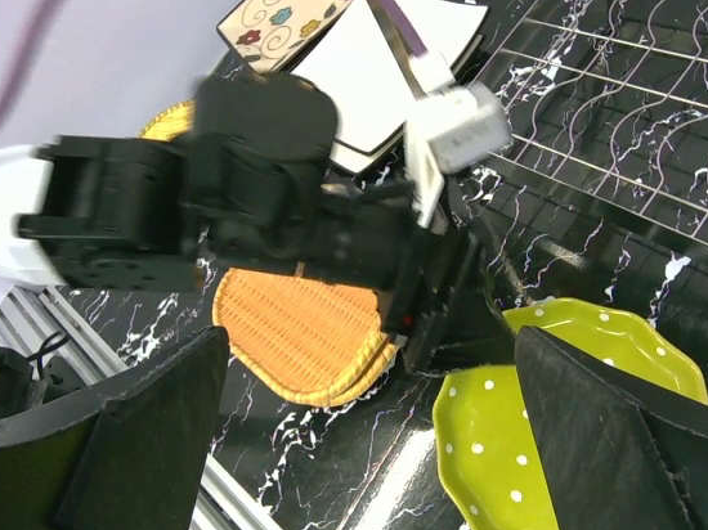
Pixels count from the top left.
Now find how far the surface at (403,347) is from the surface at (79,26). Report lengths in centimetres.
71.7 centimetres or so.
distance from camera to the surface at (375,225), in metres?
It's about 0.290 metres away.
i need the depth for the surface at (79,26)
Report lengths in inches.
Looks like 29.2 inches.
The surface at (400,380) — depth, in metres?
That's 0.451 metres.
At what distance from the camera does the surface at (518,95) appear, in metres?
Maybe 0.524 metres.
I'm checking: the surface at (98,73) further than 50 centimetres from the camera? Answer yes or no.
yes
